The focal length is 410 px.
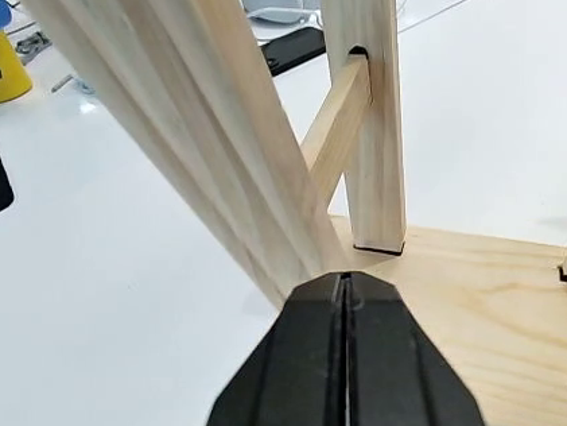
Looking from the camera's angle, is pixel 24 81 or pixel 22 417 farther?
pixel 24 81

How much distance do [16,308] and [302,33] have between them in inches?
20.11

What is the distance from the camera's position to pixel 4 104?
0.622 m

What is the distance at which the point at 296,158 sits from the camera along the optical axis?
0.132 meters

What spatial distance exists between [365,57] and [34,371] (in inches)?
11.30

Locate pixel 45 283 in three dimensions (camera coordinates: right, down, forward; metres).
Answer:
(-0.187, 0.058, 0.351)

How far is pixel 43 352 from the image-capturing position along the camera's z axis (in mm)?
300

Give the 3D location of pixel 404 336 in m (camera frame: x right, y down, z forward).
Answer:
(0.021, 0.021, 0.066)

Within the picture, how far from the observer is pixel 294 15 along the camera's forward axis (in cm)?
67.8

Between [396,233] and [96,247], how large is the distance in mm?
264

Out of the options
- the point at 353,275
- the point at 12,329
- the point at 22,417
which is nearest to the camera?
the point at 353,275

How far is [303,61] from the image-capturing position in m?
0.587

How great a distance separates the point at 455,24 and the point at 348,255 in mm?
505

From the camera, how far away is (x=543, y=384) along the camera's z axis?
170mm

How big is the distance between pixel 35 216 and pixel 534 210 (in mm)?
447

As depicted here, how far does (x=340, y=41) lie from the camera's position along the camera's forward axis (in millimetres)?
184

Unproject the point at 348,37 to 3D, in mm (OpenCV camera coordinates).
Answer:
(28, -75, 181)

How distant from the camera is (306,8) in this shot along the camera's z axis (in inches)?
26.74

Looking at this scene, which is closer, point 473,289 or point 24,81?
point 473,289

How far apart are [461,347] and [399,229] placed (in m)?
0.075

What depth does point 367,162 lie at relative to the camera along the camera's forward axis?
21.6 cm

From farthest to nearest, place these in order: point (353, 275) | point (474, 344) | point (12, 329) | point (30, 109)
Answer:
point (30, 109) → point (12, 329) → point (474, 344) → point (353, 275)

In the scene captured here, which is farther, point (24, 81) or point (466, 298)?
point (24, 81)
